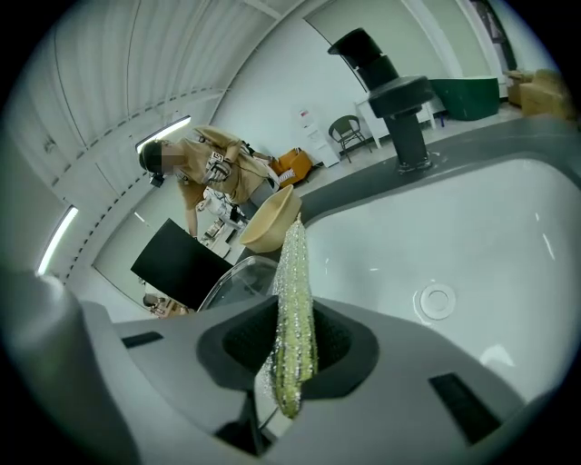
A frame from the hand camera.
Along the camera's viewing axis, point 275,166 is 322 centimetres out.
Between point 331,208 and point 326,173, the more distant from the lens is point 326,173.
From the lens, point 231,112 is about 262 centimetres away.
The distance of point 231,112 from point 211,151 is about 317 centimetres.
Seen from the camera, point 309,225 lies at a depth of 26 centimetres.
When point 332,168 and point 211,151 are compared by camera distance, the farther is point 332,168.
